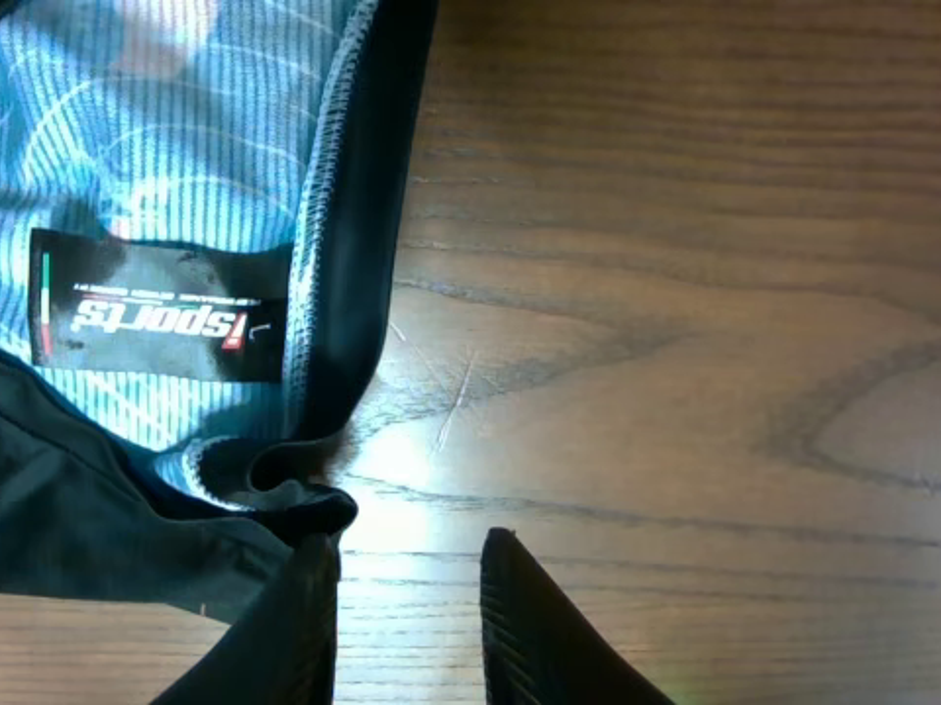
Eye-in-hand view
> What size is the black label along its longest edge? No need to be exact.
6 centimetres
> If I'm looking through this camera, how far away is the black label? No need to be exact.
14 centimetres
